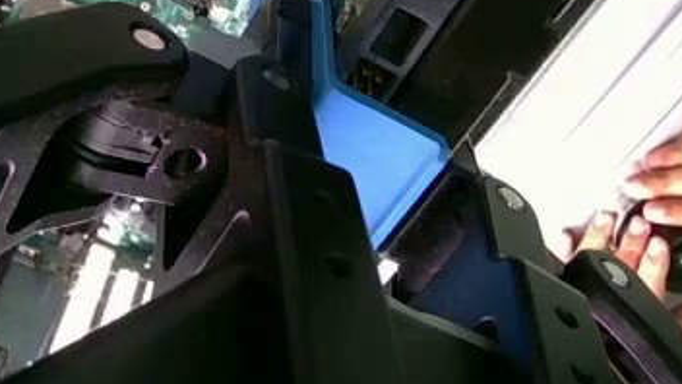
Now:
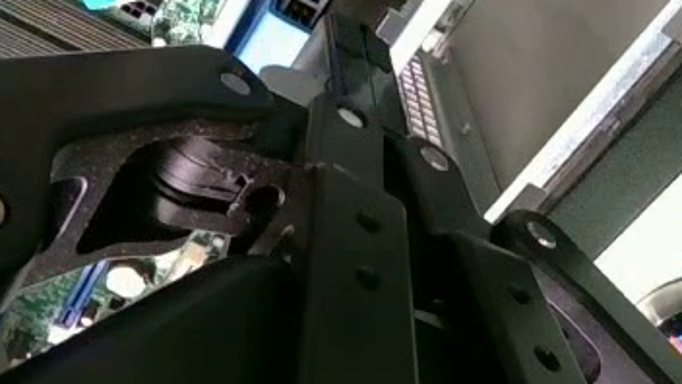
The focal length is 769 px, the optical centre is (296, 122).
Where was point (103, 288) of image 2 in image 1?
hidden
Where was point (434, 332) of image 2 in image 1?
on the gripper
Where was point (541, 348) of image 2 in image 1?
on the gripper
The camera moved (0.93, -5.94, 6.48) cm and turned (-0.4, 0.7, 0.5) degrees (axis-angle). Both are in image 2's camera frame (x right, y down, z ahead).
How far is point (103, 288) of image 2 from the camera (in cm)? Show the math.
Match in image 1: hidden, so can't triangulate
Depth by eye ≈ 39.7 cm
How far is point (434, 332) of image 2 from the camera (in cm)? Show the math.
Match in image 1: it moves with the camera, so can't triangulate
Depth by eye ≈ 9.3 cm
